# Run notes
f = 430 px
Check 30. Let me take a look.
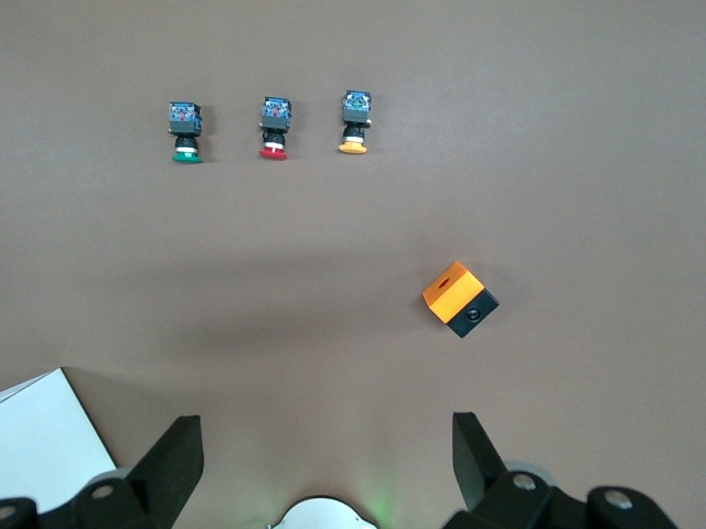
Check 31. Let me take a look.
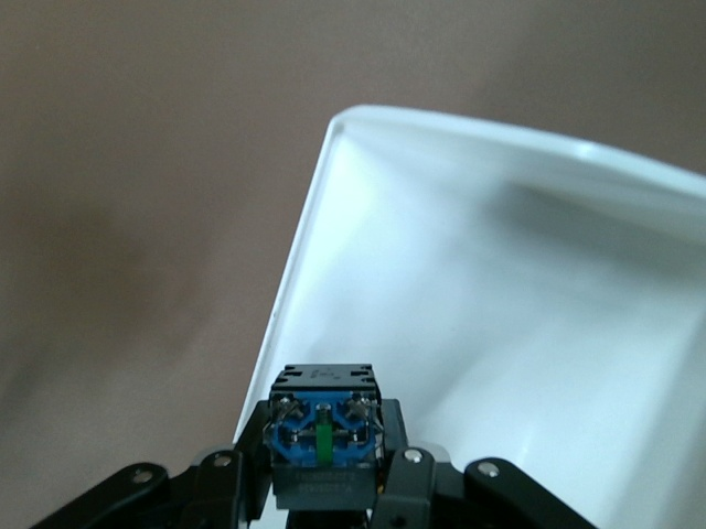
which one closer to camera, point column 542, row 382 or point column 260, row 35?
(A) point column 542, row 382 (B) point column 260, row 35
A
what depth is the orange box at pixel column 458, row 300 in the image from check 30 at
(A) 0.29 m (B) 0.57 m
B
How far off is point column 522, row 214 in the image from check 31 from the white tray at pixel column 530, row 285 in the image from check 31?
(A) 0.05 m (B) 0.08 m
A
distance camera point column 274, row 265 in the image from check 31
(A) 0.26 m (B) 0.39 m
B
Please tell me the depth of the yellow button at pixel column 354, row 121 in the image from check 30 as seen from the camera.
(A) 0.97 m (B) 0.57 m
B
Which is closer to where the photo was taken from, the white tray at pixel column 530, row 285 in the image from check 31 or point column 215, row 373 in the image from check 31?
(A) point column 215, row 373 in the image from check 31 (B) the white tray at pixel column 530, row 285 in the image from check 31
B
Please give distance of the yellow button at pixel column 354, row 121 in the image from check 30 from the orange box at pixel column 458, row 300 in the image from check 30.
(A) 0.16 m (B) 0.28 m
B
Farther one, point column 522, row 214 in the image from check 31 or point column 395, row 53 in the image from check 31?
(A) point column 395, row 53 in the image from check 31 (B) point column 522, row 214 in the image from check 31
A
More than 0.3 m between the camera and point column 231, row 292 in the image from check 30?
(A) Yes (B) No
A
